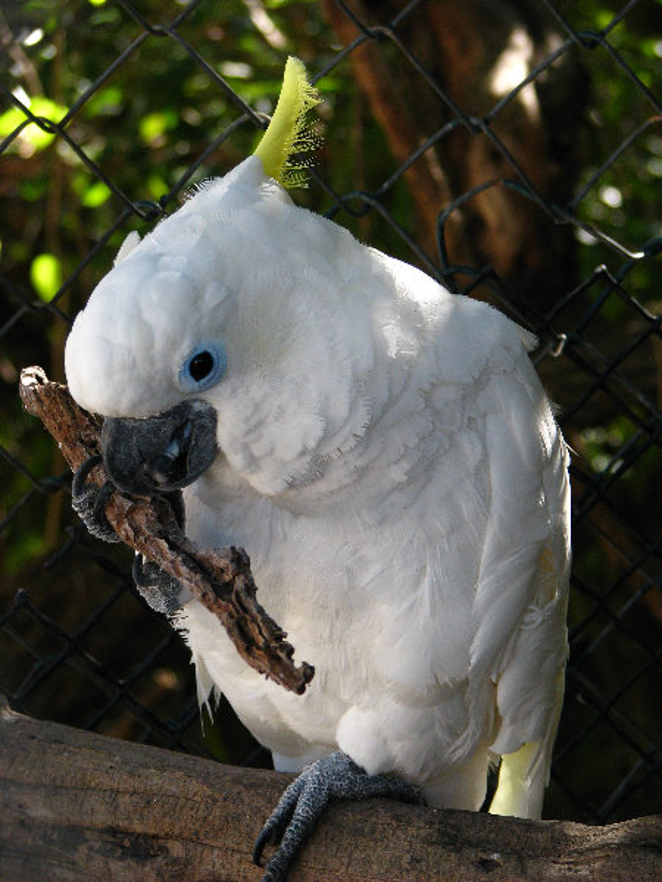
What's the physical length of the wooden stick at (169, 541) in centimetres? Leave out the unit.
=> 20.0
please estimate depth for the wooden stick at (169, 541)
Answer in centimetres. Leave out the unit.
=> 79.3
